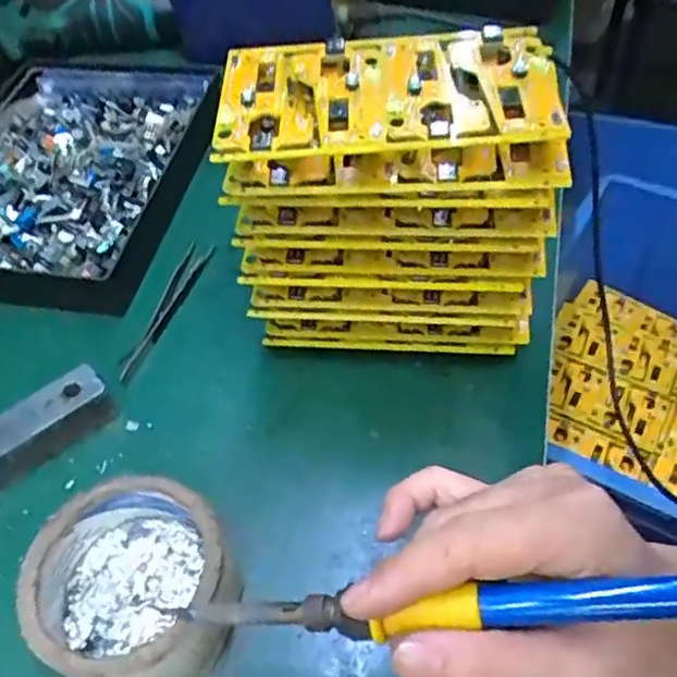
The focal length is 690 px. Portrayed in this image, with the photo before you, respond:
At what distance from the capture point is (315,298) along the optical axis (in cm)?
36.2

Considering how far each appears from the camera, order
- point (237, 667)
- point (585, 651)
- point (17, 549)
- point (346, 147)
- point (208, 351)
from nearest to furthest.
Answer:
point (585, 651)
point (346, 147)
point (237, 667)
point (17, 549)
point (208, 351)

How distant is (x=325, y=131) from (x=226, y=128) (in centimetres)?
4.2

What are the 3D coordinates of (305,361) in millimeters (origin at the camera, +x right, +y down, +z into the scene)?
(-19, 13, 396)

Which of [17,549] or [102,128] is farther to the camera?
[102,128]

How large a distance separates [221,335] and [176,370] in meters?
0.03

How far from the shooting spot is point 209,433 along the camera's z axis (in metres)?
0.38

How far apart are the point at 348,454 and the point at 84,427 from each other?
5.80 inches

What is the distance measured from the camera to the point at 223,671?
302 mm

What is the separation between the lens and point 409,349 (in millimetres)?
390

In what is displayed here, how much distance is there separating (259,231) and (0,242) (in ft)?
0.77

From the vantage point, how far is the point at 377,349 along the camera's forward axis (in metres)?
0.39

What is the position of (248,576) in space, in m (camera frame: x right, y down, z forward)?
(-0.043, 0.114, 0.333)

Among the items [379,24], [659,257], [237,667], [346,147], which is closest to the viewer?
[346,147]

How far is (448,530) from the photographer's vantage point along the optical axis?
237 mm

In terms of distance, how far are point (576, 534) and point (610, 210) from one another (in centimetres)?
74.2

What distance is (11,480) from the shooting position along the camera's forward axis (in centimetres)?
37.0

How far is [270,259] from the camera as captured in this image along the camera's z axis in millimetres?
347

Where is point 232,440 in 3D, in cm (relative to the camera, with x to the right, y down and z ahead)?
(-5.8, 5.5, 37.7)

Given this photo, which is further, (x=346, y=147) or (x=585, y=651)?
(x=346, y=147)

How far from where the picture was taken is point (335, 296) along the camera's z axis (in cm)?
36.4

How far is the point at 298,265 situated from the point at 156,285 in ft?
0.47
